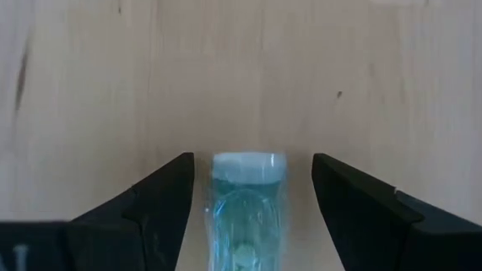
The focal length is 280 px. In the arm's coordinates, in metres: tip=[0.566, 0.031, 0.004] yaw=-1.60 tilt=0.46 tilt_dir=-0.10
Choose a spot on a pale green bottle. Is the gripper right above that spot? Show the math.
Pale green bottle: at (247, 208)
Where the gripper would land: (251, 166)
Gap right in the picture ≈ -0.002 m
Gap up in the picture ≈ -0.017 m
Picture right, in the arm's axes = (cos(yaw), sin(yaw)) = (cos(-1.60), sin(-1.60)) = (-0.029, -1.000)
Picture up, in the arm's axes = (-sin(yaw), cos(yaw)) = (1.000, -0.029)
Move = gap right × picture right + gap up × picture up = -0.002 × (-0.029, -1.000) + (-0.017) × (1.000, -0.029) = (-0.017, 0.002) m
Goal = tip + move = (0.566, 0.031) + (-0.017, 0.002) = (0.549, 0.033) m
Distance to move = √((-0.017)² + 0.002²) = 0.017 m
Lined up (within 0.02 m)? 0.017 < 0.02, so yes
